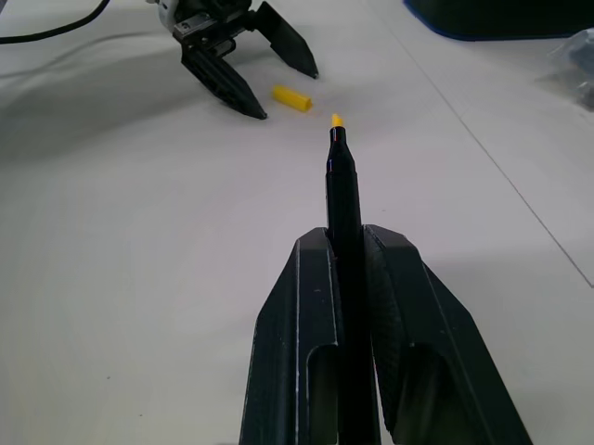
From where the picture was taken, the spot at (525, 189) is about 0.270 metres away.
From where the picture was taken, the spot at (528, 223) is about 0.249 metres away.
From where the picture was taken, the spot at (328, 87) is about 0.330 metres away.
From where the picture was taken, the spot at (273, 88) is about 0.307 metres away.
From where the picture was taken, the spot at (173, 431) is about 0.154 metres away.
From where the picture was taken, the spot at (165, 402) is about 0.160 metres away.
From the viewpoint of this photo, the spot at (37, 57) is 0.322 metres away.
